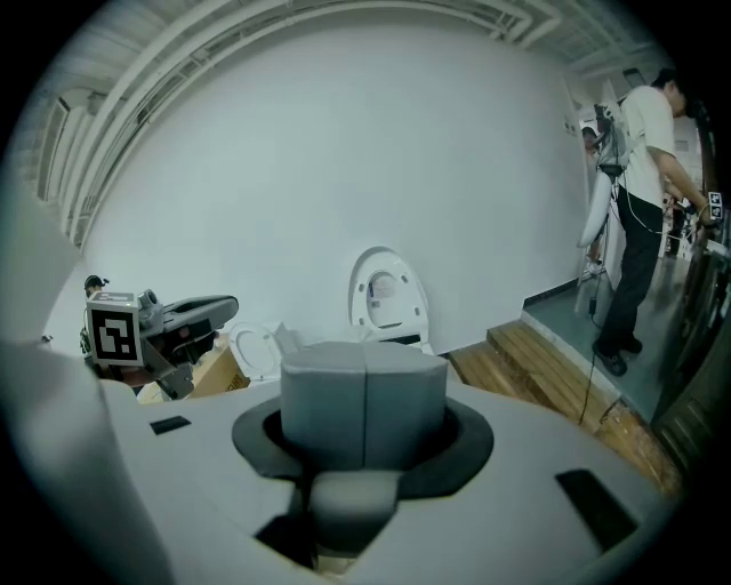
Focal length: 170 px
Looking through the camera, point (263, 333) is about 89.6 centimetres away.
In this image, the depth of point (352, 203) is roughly 87.7 centimetres.
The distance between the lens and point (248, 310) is 109.0 centimetres.
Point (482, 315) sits 117.0 centimetres from the camera.
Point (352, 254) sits 97.9 centimetres from the camera.
